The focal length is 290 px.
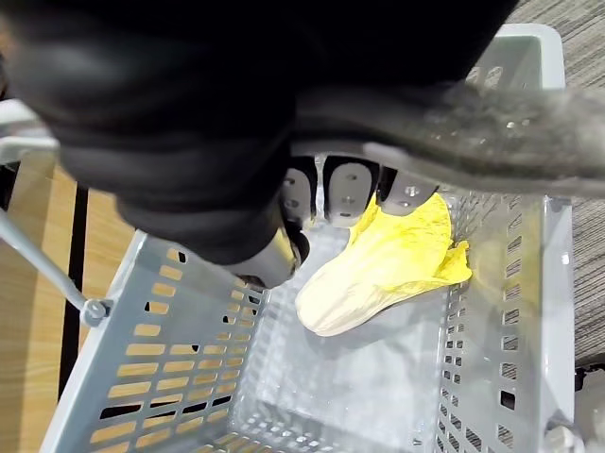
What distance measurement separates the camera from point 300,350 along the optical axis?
13.42 inches

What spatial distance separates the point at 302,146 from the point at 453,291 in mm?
279

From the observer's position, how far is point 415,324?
0.311 m

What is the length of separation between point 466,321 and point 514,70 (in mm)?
187

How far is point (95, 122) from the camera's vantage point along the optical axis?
0.046m

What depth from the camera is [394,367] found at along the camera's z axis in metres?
0.308

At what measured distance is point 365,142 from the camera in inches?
2.45

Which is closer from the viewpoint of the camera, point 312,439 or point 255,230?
point 255,230

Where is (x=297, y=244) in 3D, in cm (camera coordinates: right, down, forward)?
(0.1, 0.3, 11.3)

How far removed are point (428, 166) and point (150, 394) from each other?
25.8 centimetres

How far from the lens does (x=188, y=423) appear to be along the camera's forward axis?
26.9 centimetres

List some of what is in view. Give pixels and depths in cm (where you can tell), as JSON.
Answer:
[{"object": "pale yellow cabbage", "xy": [378, 269]}, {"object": "basket floor", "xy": [312, 378], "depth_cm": 32.9}]

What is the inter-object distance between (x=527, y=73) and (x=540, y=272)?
13.1 cm

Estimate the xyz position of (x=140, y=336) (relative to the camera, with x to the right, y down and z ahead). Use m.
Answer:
(-0.114, 0.073, 0.210)

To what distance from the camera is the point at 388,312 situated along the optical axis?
0.322m

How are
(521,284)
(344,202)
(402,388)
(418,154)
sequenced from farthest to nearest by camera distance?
1. (402,388)
2. (521,284)
3. (344,202)
4. (418,154)

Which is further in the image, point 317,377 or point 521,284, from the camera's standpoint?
point 317,377

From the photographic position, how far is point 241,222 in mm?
66
